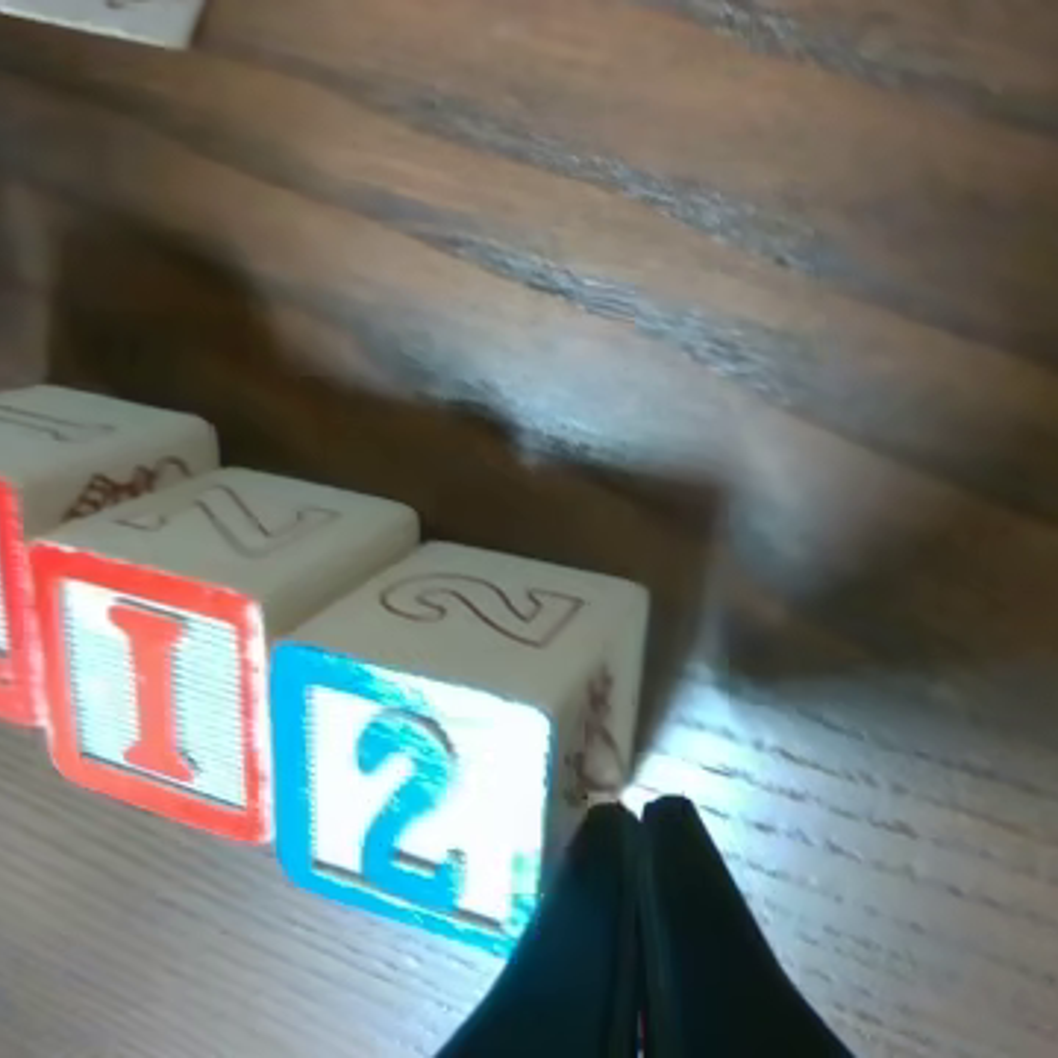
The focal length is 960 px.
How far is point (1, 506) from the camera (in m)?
0.101
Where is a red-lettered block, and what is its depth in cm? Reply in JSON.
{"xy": [186, 574], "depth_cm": 9.7}
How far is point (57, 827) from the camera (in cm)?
15.8
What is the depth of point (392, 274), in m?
0.108
